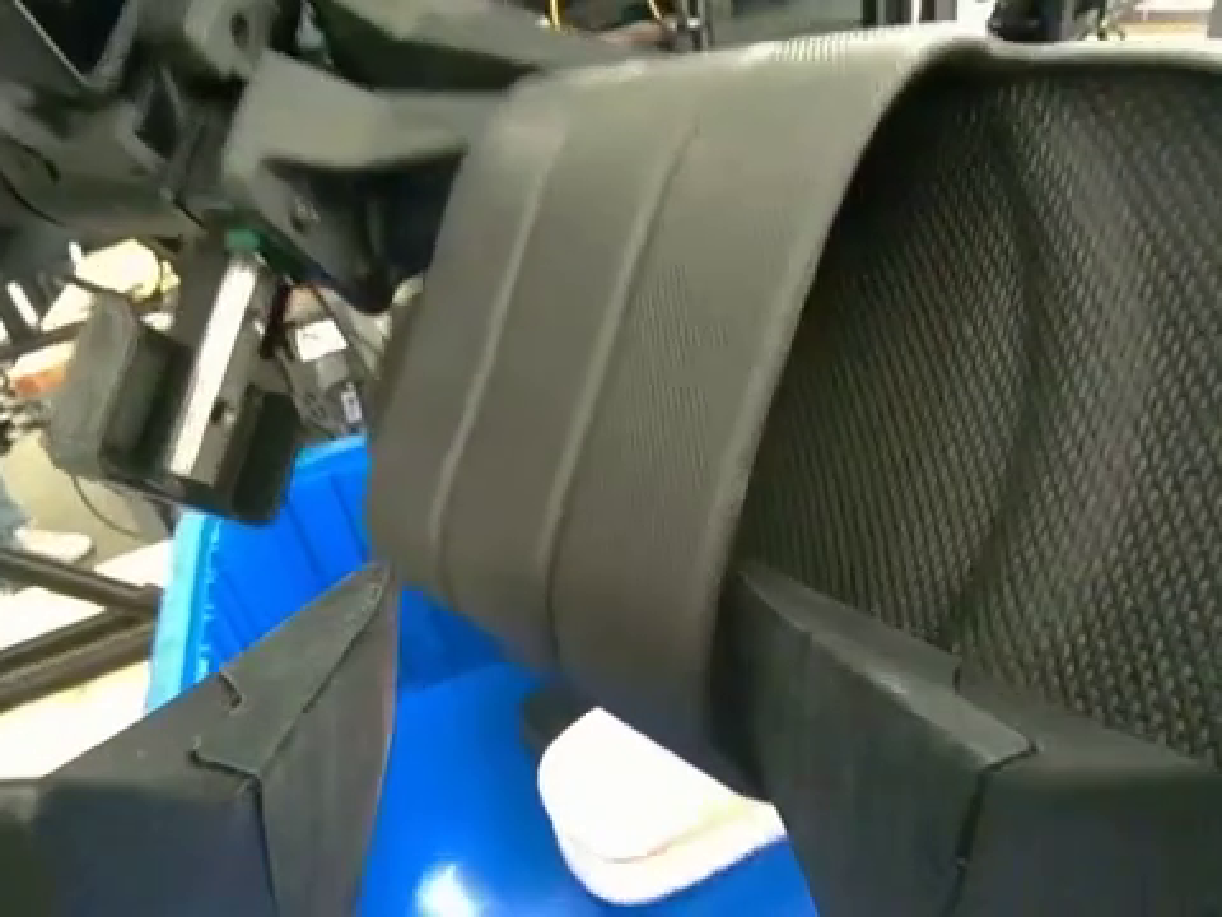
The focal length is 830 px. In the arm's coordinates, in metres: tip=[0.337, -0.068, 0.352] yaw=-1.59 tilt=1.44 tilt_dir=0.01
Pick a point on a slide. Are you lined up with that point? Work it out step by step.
Slide: pixel (709, 332)
Where the gripper would land if lowered straight down: (580, 596)
Error right in the image ~ 0.022 m
Error up in the image ~ 0.009 m
Image right, in the arm's axes = (cos(yaw), sin(yaw)) = (cos(-1.59), sin(-1.59)) = (-0.019, -1.000)
Image up, in the arm's axes = (-sin(yaw), cos(yaw)) = (1.000, -0.019)
Move = error right * image right + error up * image up = 0.022 * (-0.019, -1.000) + 0.009 * (1.000, -0.019) = (0.009, -0.022) m
Target = tip + move = (0.337, -0.068) + (0.009, -0.022) = (0.346, -0.090) m
Length of the move = sqrt(0.009**2 + (-0.022)**2) = 0.024 m
Lined up (within 0.02 m)? 0.024 >= 0.02, so no
